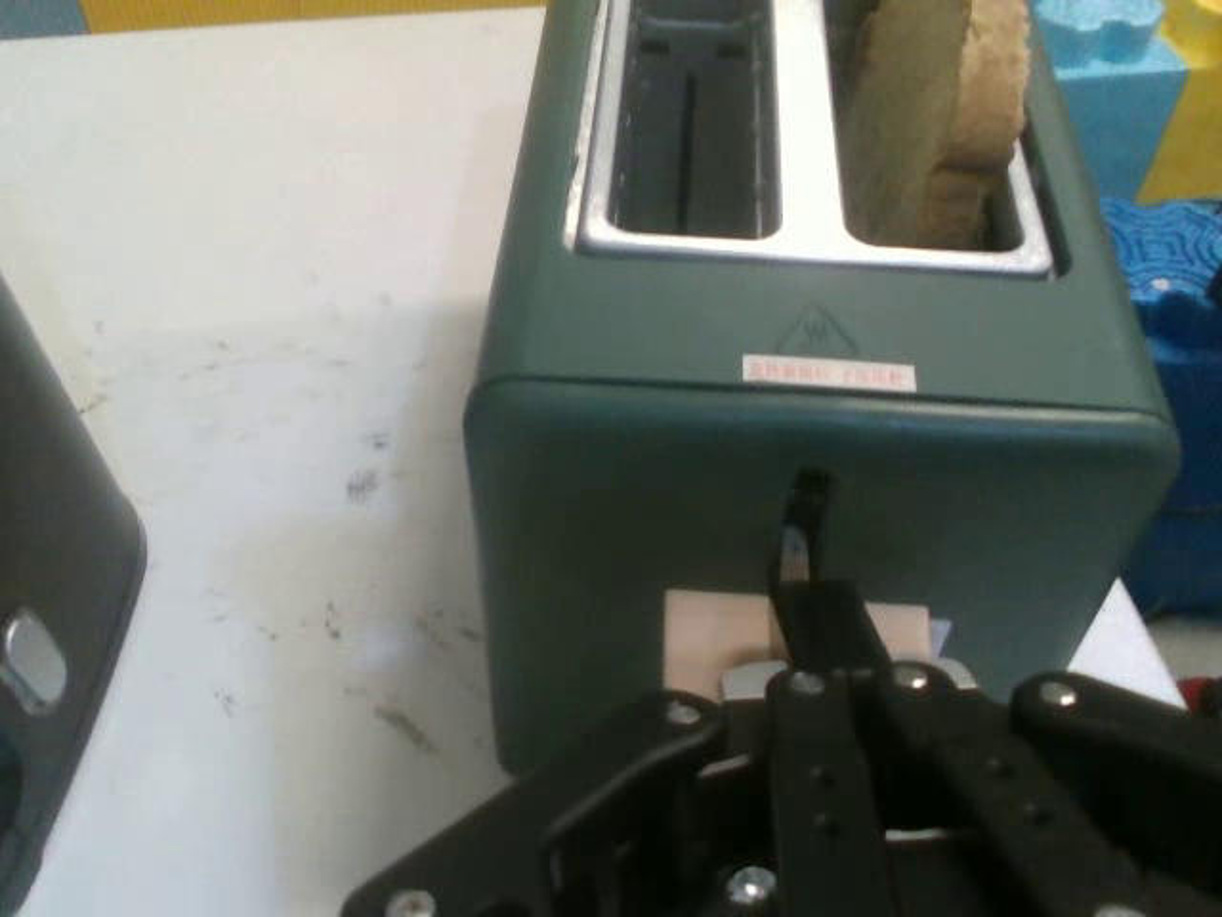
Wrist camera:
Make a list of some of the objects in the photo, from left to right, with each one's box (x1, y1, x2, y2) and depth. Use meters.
green toaster: [466, 0, 1178, 772]; 0.212 m
bread slice: [838, 0, 1029, 248]; 0.246 m
blue plastic block: [1037, 0, 1188, 201]; 1.046 m
blue plastic block: [1102, 201, 1222, 611]; 0.812 m

